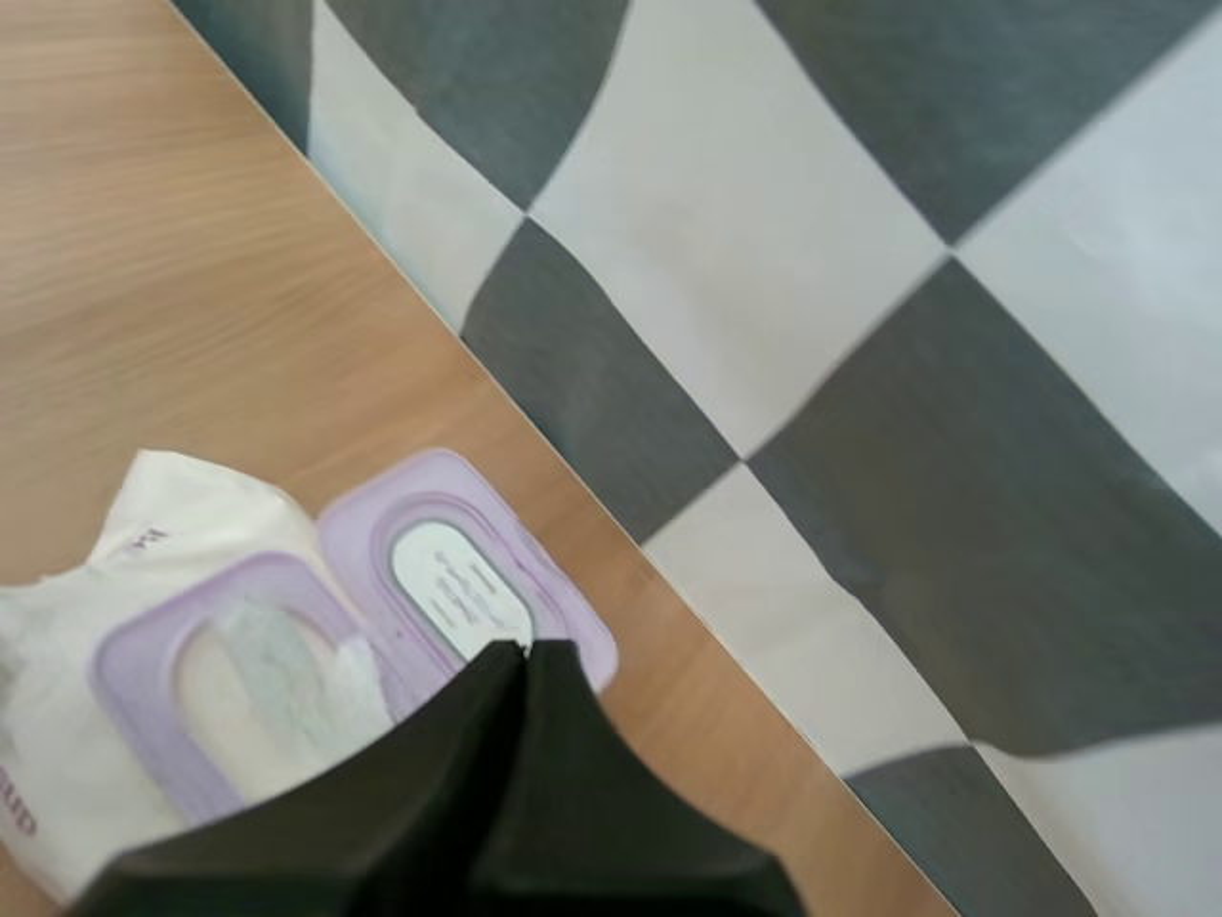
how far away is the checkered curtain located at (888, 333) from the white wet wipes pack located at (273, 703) 21.5 cm.
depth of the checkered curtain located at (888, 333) 23.7 cm.
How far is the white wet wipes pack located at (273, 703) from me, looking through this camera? 20.5 cm.
